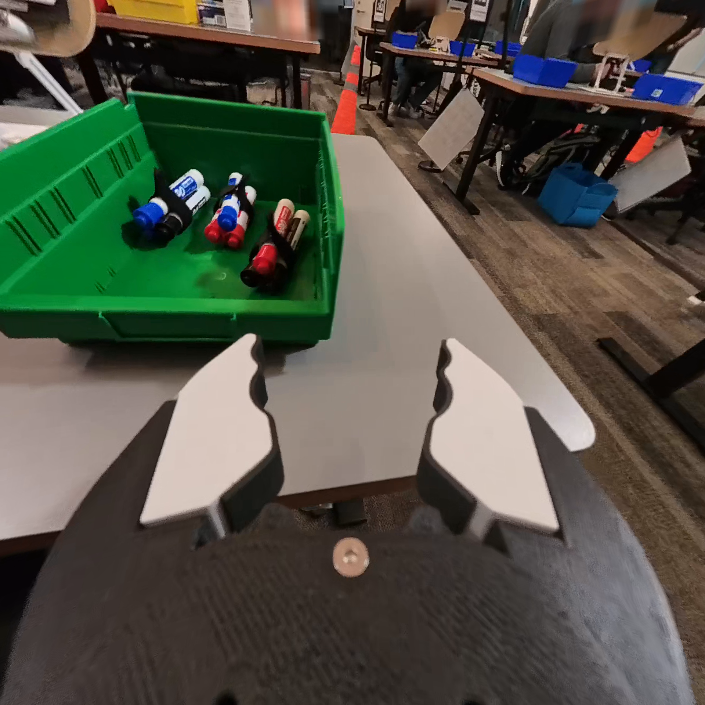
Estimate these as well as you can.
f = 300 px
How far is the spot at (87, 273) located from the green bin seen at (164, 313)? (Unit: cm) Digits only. 12.1
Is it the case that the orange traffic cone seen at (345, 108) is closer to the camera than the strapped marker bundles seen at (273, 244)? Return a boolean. False
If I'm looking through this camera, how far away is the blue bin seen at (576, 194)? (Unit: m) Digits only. 2.079
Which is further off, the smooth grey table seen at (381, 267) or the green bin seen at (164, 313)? smooth grey table
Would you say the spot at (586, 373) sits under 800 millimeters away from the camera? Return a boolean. False
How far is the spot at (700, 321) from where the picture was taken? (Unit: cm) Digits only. 156.4
